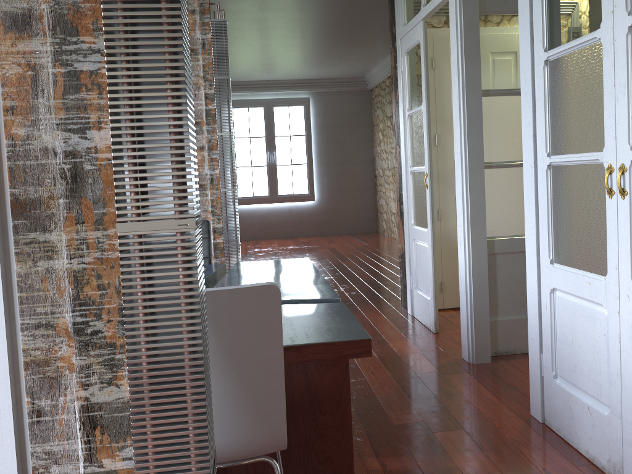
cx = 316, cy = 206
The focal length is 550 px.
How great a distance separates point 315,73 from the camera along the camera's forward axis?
983cm

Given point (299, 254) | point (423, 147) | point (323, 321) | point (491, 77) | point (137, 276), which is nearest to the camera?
point (137, 276)

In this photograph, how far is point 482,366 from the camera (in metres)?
3.17

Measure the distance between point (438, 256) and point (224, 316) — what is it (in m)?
3.48

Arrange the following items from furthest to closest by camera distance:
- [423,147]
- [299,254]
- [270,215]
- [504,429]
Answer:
1. [270,215]
2. [299,254]
3. [423,147]
4. [504,429]

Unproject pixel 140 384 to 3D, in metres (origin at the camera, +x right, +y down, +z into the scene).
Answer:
(-0.26, 0.27, 0.82)

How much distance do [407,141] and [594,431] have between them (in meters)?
2.58

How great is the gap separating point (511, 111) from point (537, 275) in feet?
4.16

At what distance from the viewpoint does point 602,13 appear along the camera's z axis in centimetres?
189

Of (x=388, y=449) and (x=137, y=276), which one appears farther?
(x=388, y=449)

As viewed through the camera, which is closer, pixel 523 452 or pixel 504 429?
pixel 523 452

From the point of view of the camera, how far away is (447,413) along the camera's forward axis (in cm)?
259

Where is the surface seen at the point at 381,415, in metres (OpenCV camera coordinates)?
(0.31, 0.99, 2.61)

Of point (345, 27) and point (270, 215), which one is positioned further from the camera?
point (270, 215)

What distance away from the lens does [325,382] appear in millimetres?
2071

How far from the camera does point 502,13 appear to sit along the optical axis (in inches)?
128

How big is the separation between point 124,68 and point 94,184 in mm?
176

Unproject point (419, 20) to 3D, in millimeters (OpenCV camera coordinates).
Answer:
(714, -1279, 3751)

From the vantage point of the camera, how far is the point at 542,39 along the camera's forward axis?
2269mm

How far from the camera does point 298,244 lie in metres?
9.50

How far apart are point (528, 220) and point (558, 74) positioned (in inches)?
25.4

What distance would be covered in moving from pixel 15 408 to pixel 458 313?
3.91 metres

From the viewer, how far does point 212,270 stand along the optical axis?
10.00ft
